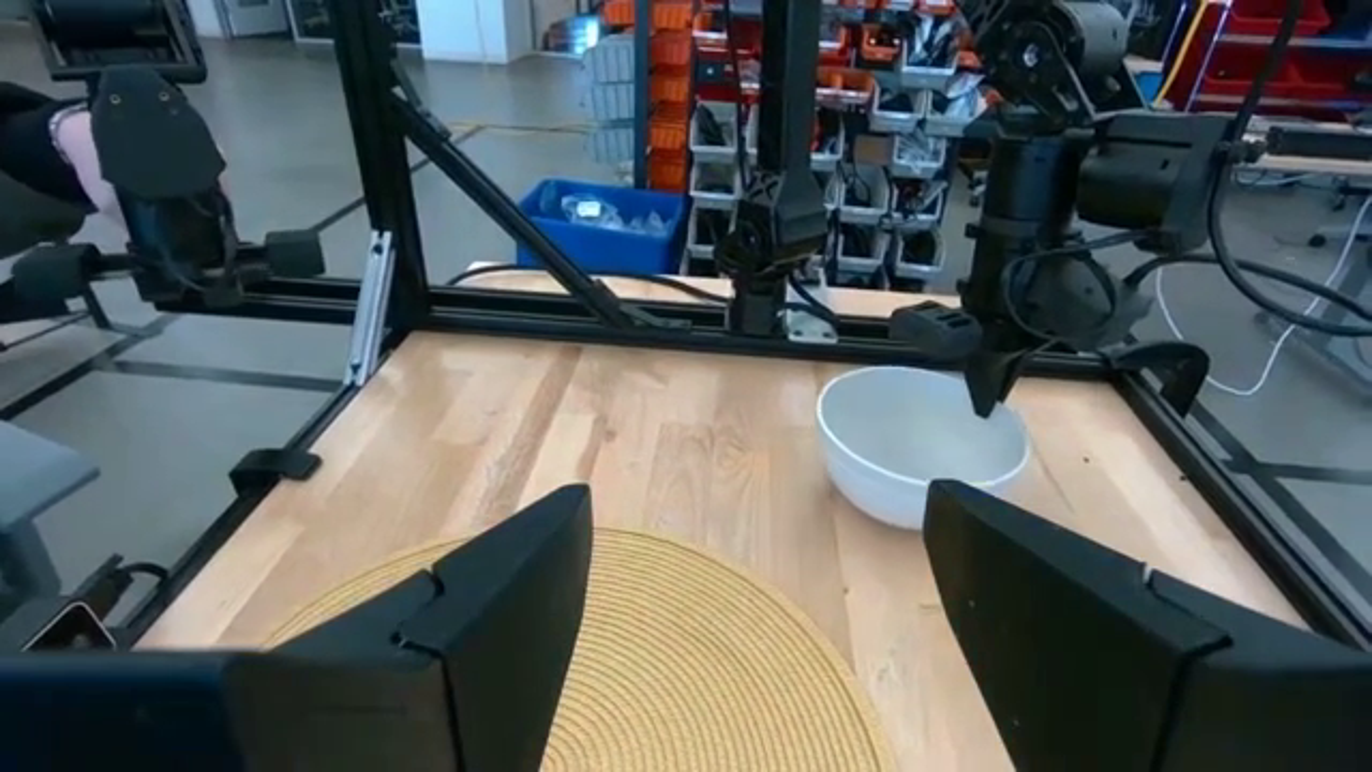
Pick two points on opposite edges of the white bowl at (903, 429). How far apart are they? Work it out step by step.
Physical span ~ 14.4 cm
Edges: (824, 448), (1027, 448)
Span in the image = 1027 - 824 = 203 px
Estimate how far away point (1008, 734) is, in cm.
8.4
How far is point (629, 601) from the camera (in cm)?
43.8
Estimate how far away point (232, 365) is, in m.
2.186
